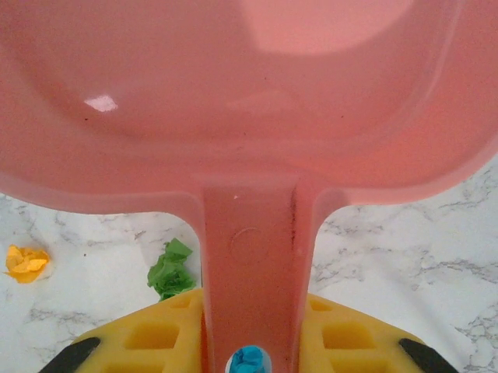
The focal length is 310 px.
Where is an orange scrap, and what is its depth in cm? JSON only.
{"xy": [25, 262], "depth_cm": 33.2}
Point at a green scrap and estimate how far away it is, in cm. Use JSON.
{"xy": [170, 270], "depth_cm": 29.6}
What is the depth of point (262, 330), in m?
0.071
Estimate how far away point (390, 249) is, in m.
0.294
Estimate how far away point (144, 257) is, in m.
0.328
